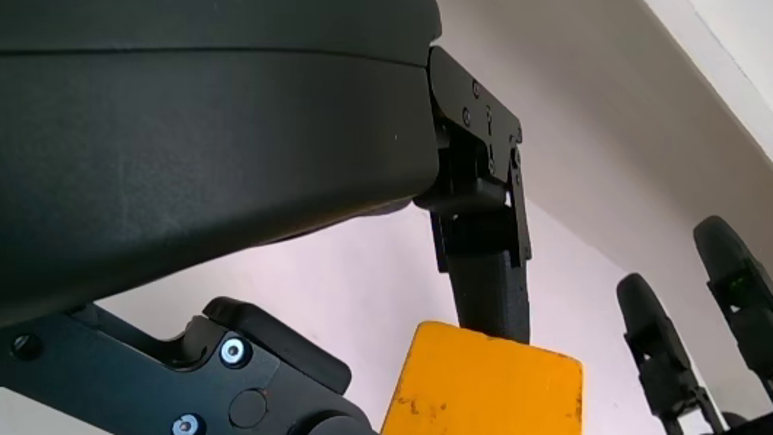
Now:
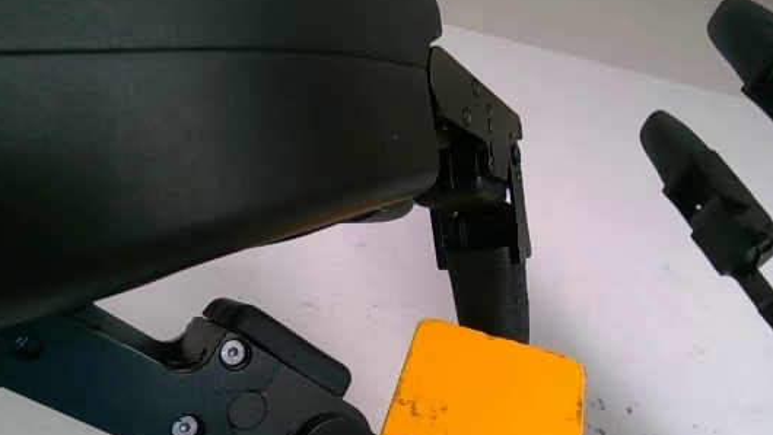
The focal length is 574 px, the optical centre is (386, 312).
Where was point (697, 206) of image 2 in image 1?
[646, 356]
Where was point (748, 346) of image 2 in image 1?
out of view
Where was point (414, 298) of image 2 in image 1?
[388, 359]
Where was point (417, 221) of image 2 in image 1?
[401, 297]
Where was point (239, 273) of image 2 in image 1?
[261, 285]
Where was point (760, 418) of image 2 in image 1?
out of view
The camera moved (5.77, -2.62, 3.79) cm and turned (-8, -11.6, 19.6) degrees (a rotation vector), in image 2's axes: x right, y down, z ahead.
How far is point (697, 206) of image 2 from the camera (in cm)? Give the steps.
Match in image 1: (646, 356)
Lens distortion: small
With the camera's turn undone = (646, 356) rotated by (8, 11.6, -19.6) degrees = (789, 154)
Parallax in x = 789 - 697 = 92 px
Pixels from centre = 789 - 386 = 403 px
Depth = (focal length * move right - pixels from centre * move ahead) / parallax = (574 * 5.77 - 403 * 3.79) / 92 = (3311.98 - 1527.37) / 92 = 1784.61 / 92 = 19.4 cm
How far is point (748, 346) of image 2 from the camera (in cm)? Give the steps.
Match in image 1: out of view, so can't triangulate
Depth: about 38.4 cm
